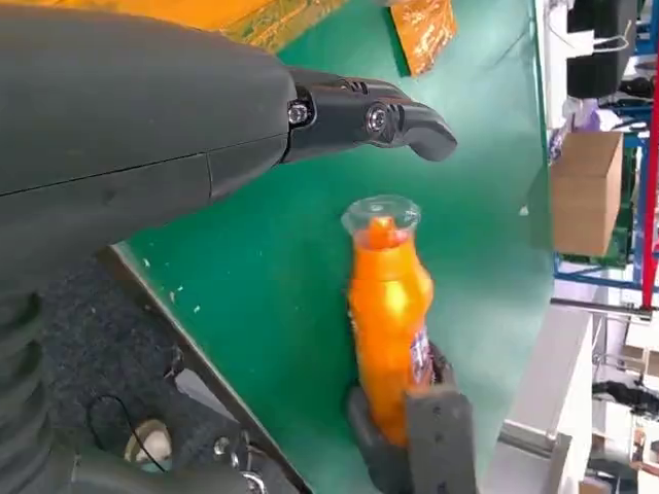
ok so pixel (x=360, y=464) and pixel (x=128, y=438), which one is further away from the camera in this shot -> pixel (x=128, y=438)
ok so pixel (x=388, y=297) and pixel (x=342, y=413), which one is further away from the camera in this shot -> pixel (x=342, y=413)
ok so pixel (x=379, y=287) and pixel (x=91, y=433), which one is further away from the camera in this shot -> pixel (x=91, y=433)
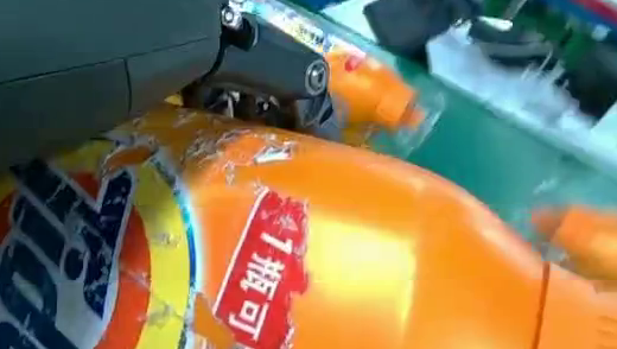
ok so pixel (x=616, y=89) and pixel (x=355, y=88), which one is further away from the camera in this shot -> pixel (x=616, y=89)
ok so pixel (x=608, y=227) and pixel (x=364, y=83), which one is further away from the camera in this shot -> pixel (x=364, y=83)
